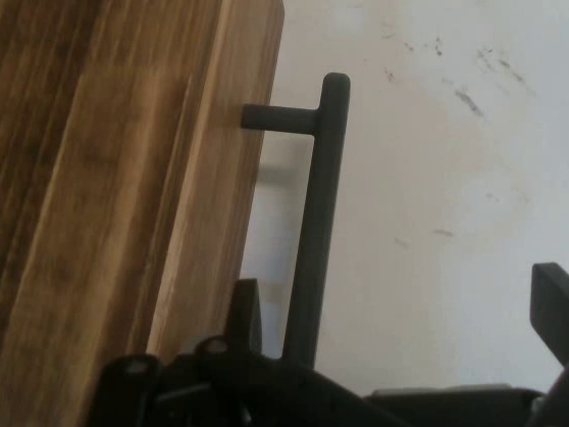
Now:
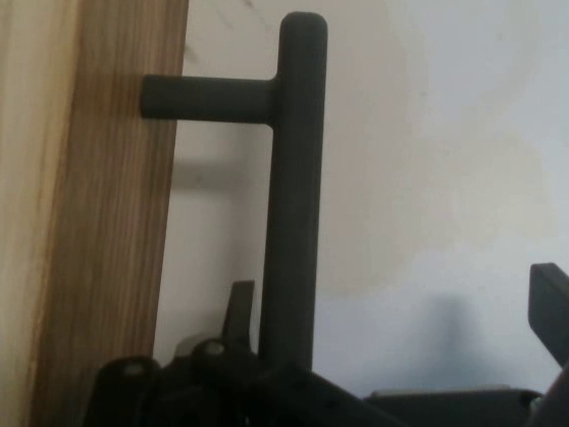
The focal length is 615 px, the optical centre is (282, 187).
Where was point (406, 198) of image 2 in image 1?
out of view
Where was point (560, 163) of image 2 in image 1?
out of view
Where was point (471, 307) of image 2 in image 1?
out of view
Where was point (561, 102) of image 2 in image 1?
out of view
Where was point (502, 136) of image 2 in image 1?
out of view
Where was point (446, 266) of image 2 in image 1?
out of view
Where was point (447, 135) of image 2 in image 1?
out of view
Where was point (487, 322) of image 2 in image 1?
out of view
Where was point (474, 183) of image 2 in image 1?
out of view
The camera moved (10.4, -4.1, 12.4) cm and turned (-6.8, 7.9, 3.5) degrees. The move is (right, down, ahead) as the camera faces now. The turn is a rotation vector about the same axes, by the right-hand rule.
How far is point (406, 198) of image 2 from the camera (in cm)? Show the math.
Same point in image 1: out of view, so can't triangulate
Depth ≈ 24.9 cm
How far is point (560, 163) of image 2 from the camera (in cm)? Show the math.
Same point in image 1: out of view, so can't triangulate
Depth ≈ 25.1 cm
